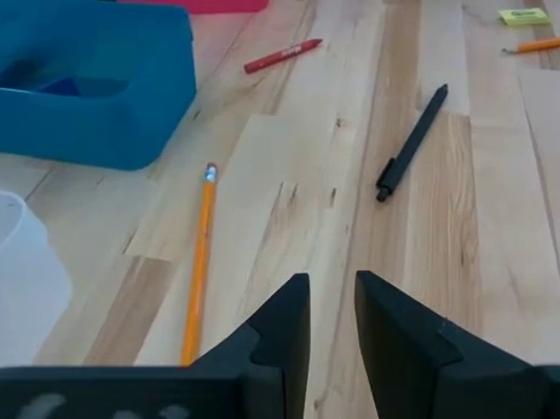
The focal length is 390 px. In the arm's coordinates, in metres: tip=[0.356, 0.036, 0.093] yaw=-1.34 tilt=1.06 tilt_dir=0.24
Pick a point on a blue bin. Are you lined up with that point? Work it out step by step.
Blue bin: at (44, 103)
Spot straight below the gripper: (321, 399)
Gap right in the picture ~ -0.167 m
Gap up in the picture ~ 0.156 m
Picture right, in the arm's axes = (cos(yaw), sin(yaw)) = (cos(-1.34), sin(-1.34)) = (0.229, -0.973)
Picture up, in the arm's axes = (-sin(yaw), cos(yaw)) = (0.973, 0.229)
Move = gap right * picture right + gap up * picture up = -0.167 * (0.229, -0.973) + 0.156 * (0.973, 0.229) = (0.114, 0.198) m
New position = tip + move = (0.356, 0.036) + (0.114, 0.198) = (0.470, 0.234) m
Length of the move = sqrt(0.114**2 + 0.198**2) = 0.228 m
Lined up (within 0.02 m)? 0.228 >= 0.02, so no
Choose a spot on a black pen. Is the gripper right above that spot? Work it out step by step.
Black pen: at (396, 167)
Spot straight below the gripper: (321, 399)
Gap right in the picture ~ 0.058 m
Gap up in the picture ~ 0.148 m
Picture right, in the arm's axes = (cos(yaw), sin(yaw)) = (cos(-1.34), sin(-1.34)) = (0.229, -0.973)
Picture up, in the arm's axes = (-sin(yaw), cos(yaw)) = (0.973, 0.229)
Move = gap right * picture right + gap up * picture up = 0.058 * (0.229, -0.973) + 0.148 * (0.973, 0.229) = (0.157, -0.023) m
New position = tip + move = (0.356, 0.036) + (0.157, -0.023) = (0.513, 0.013) m
Length of the move = sqrt(0.157**2 + (-0.023)**2) = 0.159 m
Lined up (within 0.02 m)? 0.159 >= 0.02, so no
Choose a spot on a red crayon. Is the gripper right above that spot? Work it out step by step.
Red crayon: at (275, 58)
Spot straight below the gripper: (321, 399)
Gap right in the picture ~ -0.030 m
Gap up in the picture ~ 0.297 m
Picture right, in the arm's axes = (cos(yaw), sin(yaw)) = (cos(-1.34), sin(-1.34)) = (0.229, -0.973)
Picture up, in the arm's axes = (-sin(yaw), cos(yaw)) = (0.973, 0.229)
Move = gap right * picture right + gap up * picture up = -0.030 * (0.229, -0.973) + 0.297 * (0.973, 0.229) = (0.282, 0.097) m
New position = tip + move = (0.356, 0.036) + (0.282, 0.097) = (0.638, 0.133) m
Length of the move = sqrt(0.282**2 + 0.097**2) = 0.298 m
Lined up (within 0.02 m)? 0.298 >= 0.02, so no
